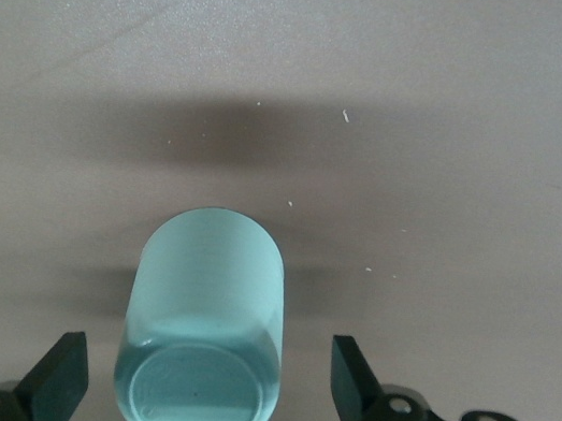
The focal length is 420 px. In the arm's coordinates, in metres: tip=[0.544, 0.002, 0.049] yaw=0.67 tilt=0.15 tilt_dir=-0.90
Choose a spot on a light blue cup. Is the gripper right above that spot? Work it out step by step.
Light blue cup: pixel (199, 363)
Where the gripper would land: (213, 345)
Error right in the picture ≈ -0.003 m
Error up in the picture ≈ 0.015 m (measured in the arm's xy plane; from this camera angle, the point appears below the landing spot)
Picture right, in the arm's axes = (cos(yaw), sin(yaw)) = (cos(0.67), sin(0.67)) = (0.784, 0.621)
Picture up, in the arm's axes = (-sin(yaw), cos(yaw)) = (-0.621, 0.784)
Move = error right × picture right + error up × picture up = -0.003 × (0.784, 0.621) + 0.015 × (-0.621, 0.784) = (-0.012, 0.010) m
New position = tip + move = (0.544, 0.002) + (-0.012, 0.010) = (0.532, 0.012) m
Distance to move = √((-0.012)² + 0.010²) = 0.016 m
Lined up (within 0.02 m)? 0.016 < 0.02, so yes
